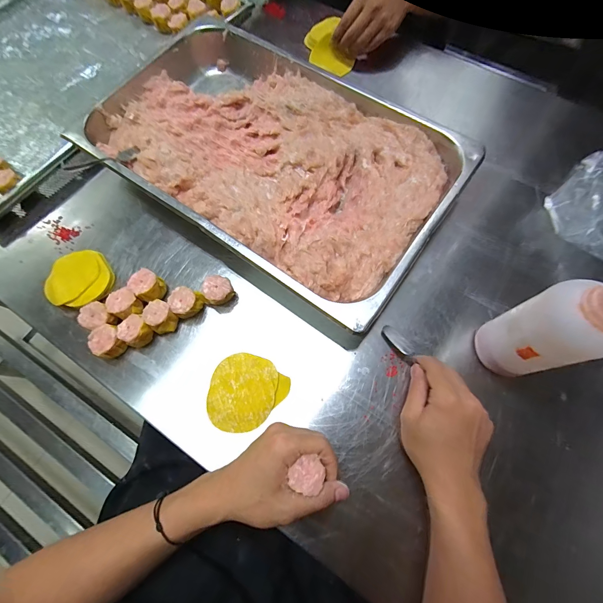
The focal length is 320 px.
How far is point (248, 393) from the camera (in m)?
0.392
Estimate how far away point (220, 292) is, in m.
0.413
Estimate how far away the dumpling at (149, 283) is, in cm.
43.4
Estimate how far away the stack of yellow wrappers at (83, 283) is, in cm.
44.8
